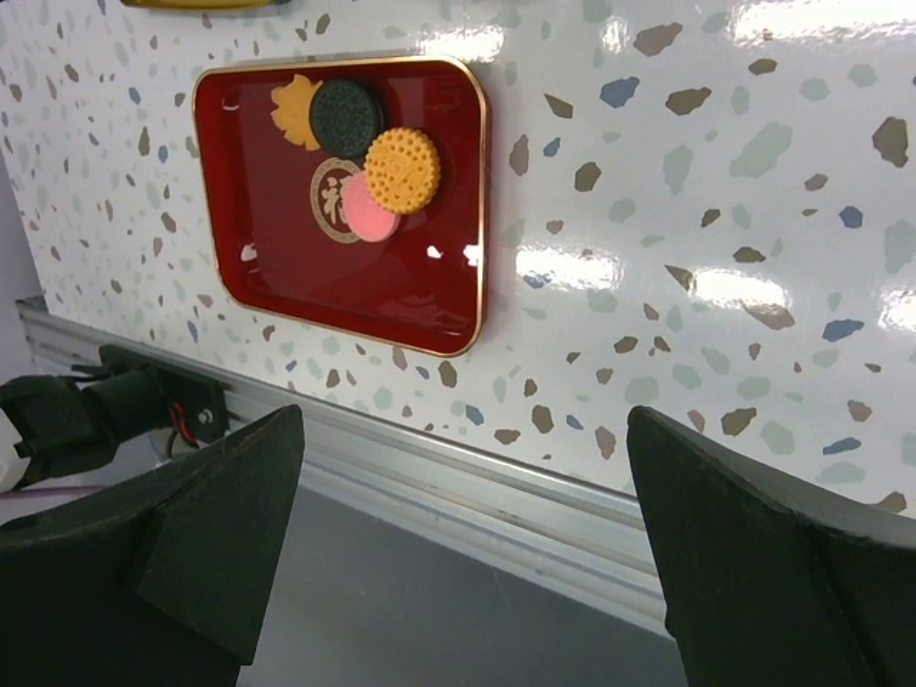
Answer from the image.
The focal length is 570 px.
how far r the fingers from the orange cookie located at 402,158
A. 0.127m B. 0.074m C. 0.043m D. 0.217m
D
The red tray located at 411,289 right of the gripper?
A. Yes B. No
B
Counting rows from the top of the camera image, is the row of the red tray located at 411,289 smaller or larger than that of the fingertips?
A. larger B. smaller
B
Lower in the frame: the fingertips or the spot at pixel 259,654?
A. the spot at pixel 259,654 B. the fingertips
A
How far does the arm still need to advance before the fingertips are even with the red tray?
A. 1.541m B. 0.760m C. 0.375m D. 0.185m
D
